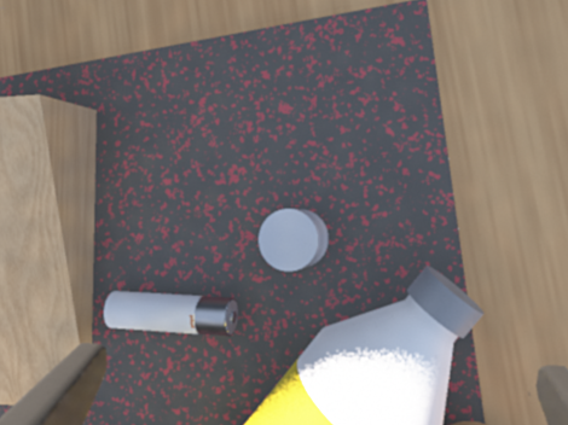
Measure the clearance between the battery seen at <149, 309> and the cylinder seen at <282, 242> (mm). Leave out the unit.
29
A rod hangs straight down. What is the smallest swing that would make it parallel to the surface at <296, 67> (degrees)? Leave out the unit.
90
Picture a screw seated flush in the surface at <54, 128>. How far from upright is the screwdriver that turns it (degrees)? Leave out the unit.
90
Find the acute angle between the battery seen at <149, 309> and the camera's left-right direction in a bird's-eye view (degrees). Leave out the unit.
1
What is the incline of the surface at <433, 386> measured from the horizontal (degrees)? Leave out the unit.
55
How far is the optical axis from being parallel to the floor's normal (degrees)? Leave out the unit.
16
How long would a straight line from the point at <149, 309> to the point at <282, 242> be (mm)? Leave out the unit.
77
